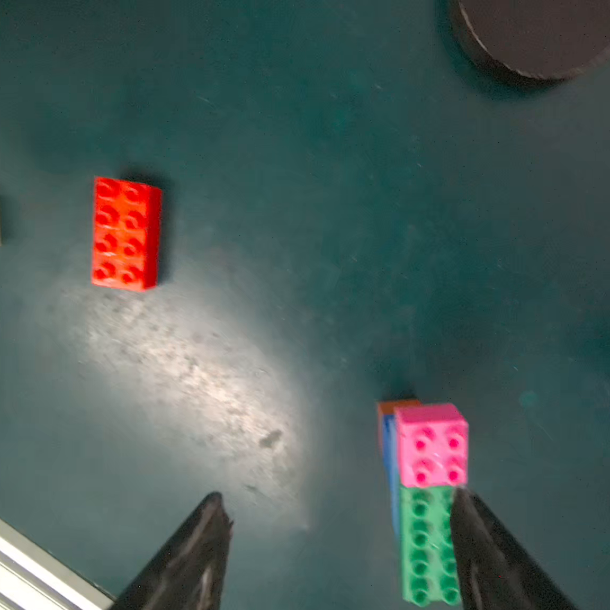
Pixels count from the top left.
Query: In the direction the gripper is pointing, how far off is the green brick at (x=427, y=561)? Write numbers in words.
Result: five centimetres
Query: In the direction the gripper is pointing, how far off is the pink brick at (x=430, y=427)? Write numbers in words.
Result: seven centimetres
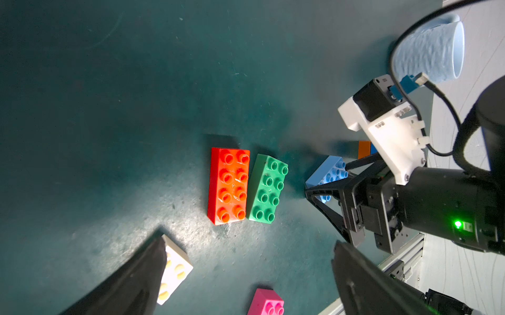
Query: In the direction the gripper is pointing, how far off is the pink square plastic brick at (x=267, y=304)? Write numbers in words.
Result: four centimetres
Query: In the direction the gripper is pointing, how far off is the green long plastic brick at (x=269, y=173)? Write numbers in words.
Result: nine centimetres
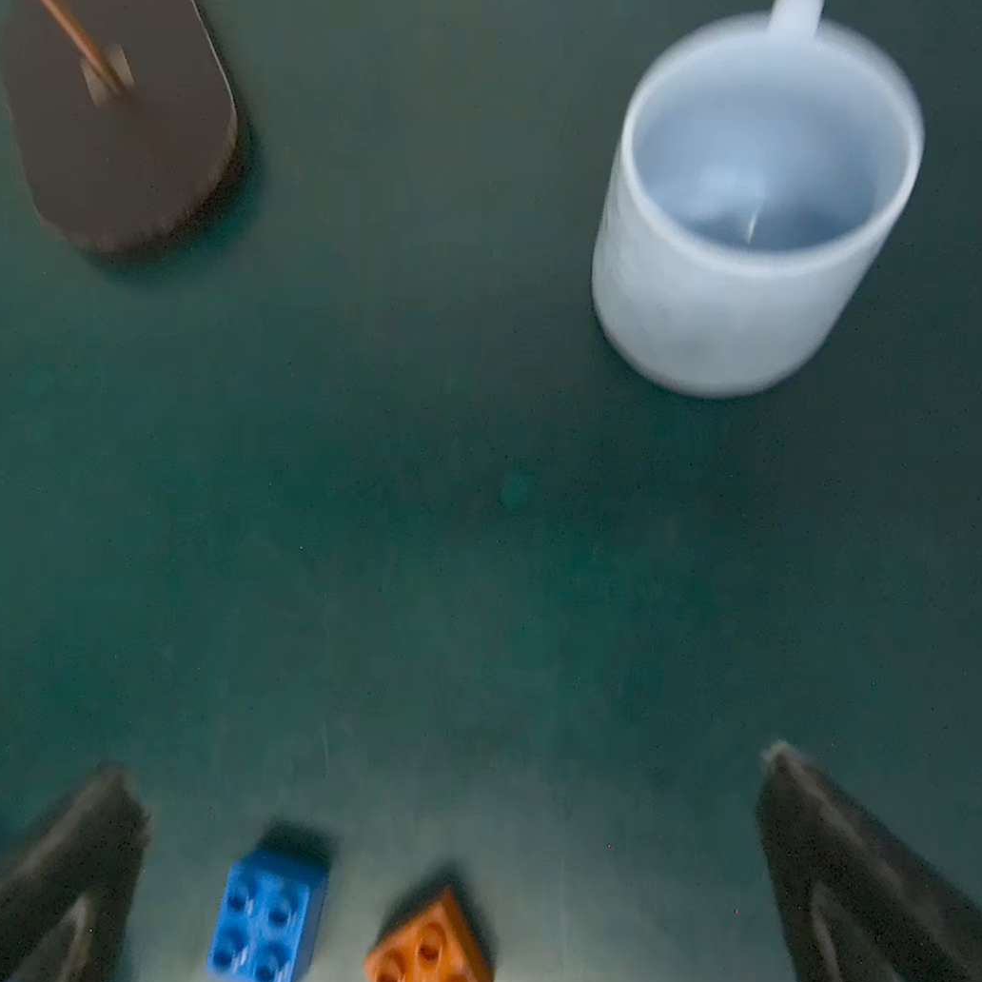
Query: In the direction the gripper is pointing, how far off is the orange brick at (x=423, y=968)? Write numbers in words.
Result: six centimetres
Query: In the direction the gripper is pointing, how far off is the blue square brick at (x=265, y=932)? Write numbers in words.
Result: seven centimetres
